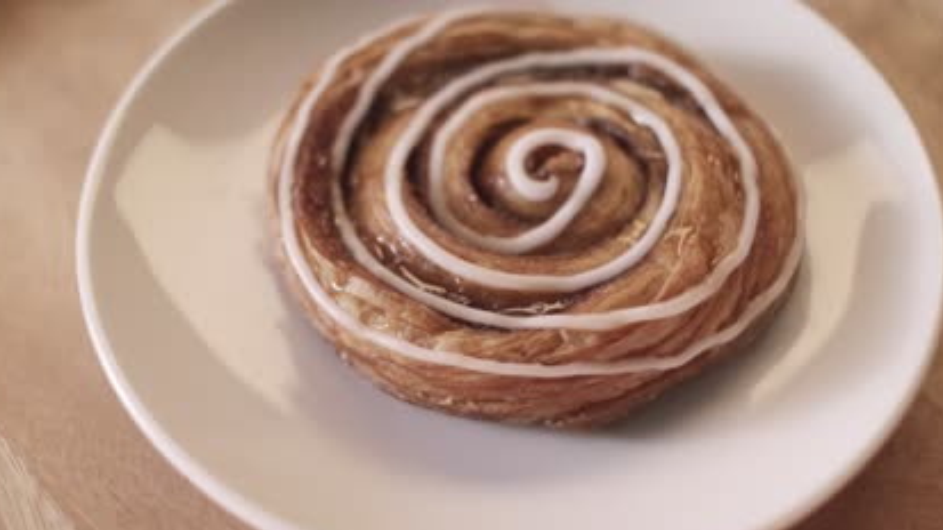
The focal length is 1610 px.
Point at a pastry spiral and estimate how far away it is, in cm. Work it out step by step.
Position in the image: (533, 213)
Endpoints: (272, 186), (798, 245)
Span in the image = √((798 - 272)² + (245 - 186)²) = 529 px
True span ≈ 11.2 cm
Distance from the camera = focal length × true span / span in the image = 1610 × 11.2 / 529 = 34.1 cm
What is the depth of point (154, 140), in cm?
35.8
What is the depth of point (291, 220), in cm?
34.3
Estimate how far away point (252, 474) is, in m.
0.31
